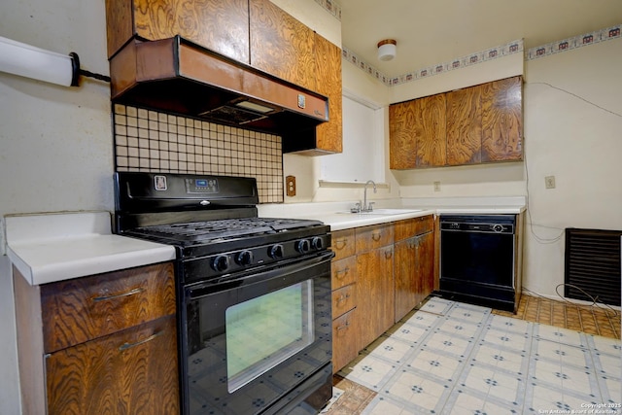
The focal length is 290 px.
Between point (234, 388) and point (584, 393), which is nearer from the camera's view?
point (234, 388)

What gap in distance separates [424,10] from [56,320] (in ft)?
9.13

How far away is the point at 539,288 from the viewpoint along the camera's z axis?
9.75 ft

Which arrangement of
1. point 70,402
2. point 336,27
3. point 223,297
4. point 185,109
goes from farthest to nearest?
1. point 336,27
2. point 185,109
3. point 223,297
4. point 70,402

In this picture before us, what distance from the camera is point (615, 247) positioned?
8.31 feet

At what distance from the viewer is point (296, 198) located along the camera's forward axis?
7.29ft

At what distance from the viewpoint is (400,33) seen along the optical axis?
8.38 feet

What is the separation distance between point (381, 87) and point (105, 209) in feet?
10.1

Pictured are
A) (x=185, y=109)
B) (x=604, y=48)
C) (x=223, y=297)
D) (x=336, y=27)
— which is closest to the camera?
(x=223, y=297)

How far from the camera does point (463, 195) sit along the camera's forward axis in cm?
338

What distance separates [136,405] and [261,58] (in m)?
1.54

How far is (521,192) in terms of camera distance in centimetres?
303

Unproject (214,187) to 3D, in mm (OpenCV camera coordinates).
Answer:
(-524, -111, 1571)

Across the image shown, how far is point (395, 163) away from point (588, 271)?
6.82 ft

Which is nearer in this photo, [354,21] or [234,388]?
[234,388]

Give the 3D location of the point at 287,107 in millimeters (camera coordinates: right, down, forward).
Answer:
(-121, -510, 1476)

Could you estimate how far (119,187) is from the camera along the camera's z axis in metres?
1.24

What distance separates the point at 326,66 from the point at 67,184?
5.27 feet

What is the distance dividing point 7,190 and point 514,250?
325 centimetres

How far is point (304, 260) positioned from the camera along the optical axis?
1302 mm

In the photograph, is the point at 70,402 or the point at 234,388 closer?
the point at 70,402

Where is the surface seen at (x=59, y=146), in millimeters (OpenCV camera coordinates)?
(-999, -243, 1152)

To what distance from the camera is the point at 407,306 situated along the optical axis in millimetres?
2371
